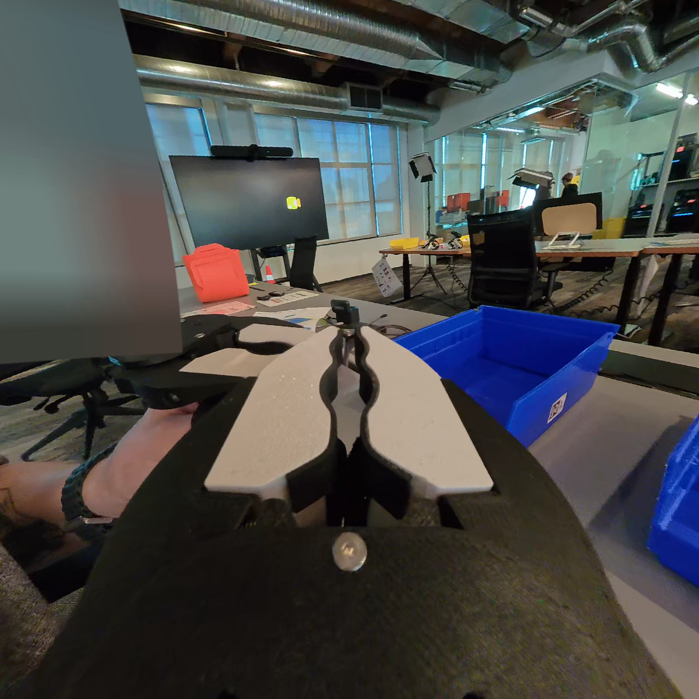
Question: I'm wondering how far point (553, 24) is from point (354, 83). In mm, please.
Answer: 2449 mm

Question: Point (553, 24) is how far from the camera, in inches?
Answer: 127 in

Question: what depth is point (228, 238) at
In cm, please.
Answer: 335 cm

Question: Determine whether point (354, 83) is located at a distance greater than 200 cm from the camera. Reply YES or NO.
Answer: YES

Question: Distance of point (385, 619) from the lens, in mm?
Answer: 43 mm

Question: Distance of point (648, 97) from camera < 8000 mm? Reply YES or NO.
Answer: YES

